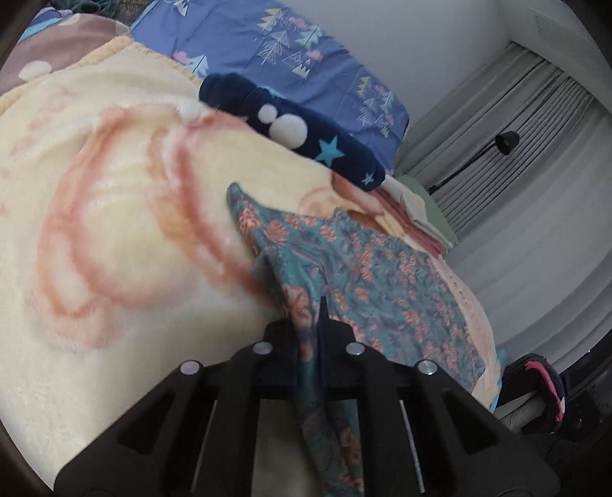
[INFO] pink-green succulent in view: 0
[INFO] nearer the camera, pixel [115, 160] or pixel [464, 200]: pixel [115, 160]
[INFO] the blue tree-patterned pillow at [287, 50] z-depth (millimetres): 717
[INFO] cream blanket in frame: 1
